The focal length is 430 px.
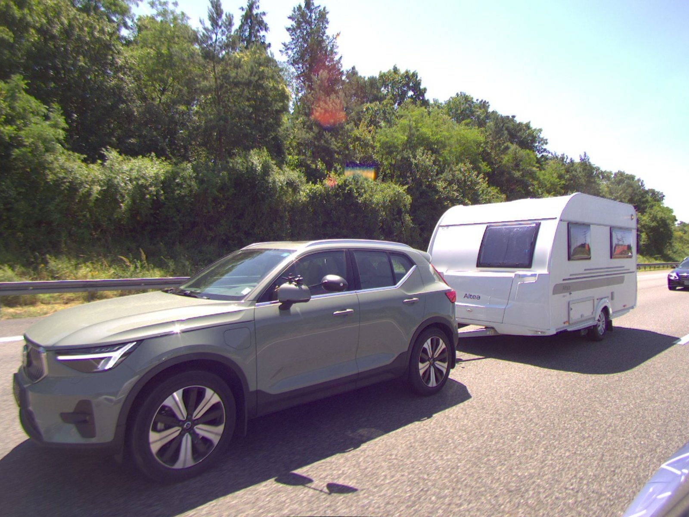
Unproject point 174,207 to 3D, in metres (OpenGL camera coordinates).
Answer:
(-6.95, 2.02, -17.21)

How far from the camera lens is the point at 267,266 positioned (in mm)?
4812

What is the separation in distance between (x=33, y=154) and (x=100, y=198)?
2.52 m

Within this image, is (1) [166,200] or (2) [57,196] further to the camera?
(1) [166,200]

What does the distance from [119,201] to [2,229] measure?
3.90 m

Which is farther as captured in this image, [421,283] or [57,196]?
[57,196]

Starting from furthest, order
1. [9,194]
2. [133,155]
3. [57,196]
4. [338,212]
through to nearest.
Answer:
1. [338,212]
2. [133,155]
3. [57,196]
4. [9,194]

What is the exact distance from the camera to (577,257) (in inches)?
269

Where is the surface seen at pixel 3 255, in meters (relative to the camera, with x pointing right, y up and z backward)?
(-10.57, 0.10, -12.93)

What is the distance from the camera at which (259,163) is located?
62.8 feet

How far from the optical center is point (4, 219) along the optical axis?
14.4 meters

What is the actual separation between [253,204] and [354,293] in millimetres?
16545

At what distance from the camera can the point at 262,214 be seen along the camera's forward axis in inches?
804

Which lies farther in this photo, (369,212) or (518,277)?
(369,212)

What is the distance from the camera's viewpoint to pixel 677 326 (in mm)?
9117

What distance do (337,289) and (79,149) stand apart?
2014 cm

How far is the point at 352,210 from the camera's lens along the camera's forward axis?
23996mm

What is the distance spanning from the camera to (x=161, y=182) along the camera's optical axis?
16.6 meters

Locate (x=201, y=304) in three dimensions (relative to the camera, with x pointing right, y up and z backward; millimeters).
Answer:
(-1150, -355, -3404)

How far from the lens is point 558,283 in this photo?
632cm

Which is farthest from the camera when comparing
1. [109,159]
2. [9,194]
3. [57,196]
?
[109,159]

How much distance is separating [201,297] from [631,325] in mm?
9206

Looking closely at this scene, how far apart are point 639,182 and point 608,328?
78966mm
